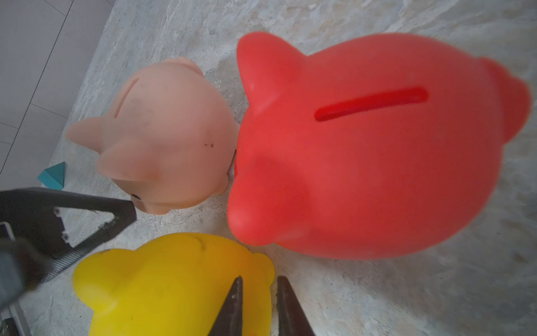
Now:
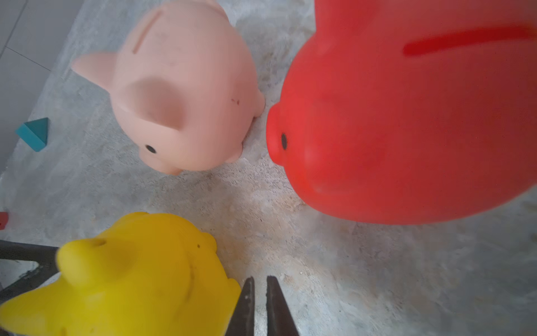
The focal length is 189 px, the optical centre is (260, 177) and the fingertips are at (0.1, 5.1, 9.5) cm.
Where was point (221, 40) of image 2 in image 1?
[187, 94]
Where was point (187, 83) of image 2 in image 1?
[160, 138]
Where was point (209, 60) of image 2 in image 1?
[176, 114]
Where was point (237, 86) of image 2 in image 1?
[209, 132]
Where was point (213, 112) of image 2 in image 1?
[186, 158]
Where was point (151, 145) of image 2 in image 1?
[135, 194]
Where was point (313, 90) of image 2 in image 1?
[253, 144]
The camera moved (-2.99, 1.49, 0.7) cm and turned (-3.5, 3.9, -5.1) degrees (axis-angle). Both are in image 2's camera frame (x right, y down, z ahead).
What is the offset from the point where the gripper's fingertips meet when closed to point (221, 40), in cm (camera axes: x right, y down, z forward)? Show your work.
Match in image 1: (187, 94)
Lens distortion: small
Corrected for the turn = (187, 94) rotated by (3.5, -3.9, 5.1) degrees = (178, 70)
Shift in x = 178 - 221 = -43 px
Pixels from centre = 178 - 260 = -82 px
Depth = (focal length * move right - pixels from centre * move ahead) / shift = (189 * (-2.99) - (-82) * 0.7) / (-43) = (-565.11 - (-57.4)) / (-43) = -507.71 / (-43) = 11.8 cm
Right of the camera ≈ -2.4 cm
Down from the camera ≈ -8.0 cm
Offset = (right, down, depth) - fingertips = (-2.4, -8.0, 11.8) - (0.1, 5.1, 9.5) = (-2.5, -13.1, 2.3) cm
Between the fingers? no
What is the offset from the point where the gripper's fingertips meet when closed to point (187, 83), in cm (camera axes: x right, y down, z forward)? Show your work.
Match in image 1: (160, 138)
Lens distortion: small
Corrected for the turn = (160, 138) rotated by (3.5, -3.9, 5.1) degrees = (146, 114)
Shift in x = 146 - 187 = -41 px
Pixels from centre = 146 - 260 = -114 px
Depth = (focal length * move right - pixels from centre * move ahead) / shift = (189 * (-2.99) - (-114) * 0.7) / (-41) = (-565.11 - (-79.8)) / (-41) = -485.31 / (-41) = 11.8 cm
Right of the camera ≈ -4.5 cm
Down from the camera ≈ -5.5 cm
Offset = (right, down, depth) - fingertips = (-4.5, -5.5, 11.8) - (0.1, 5.1, 9.5) = (-4.6, -10.6, 2.3) cm
Between the fingers? no
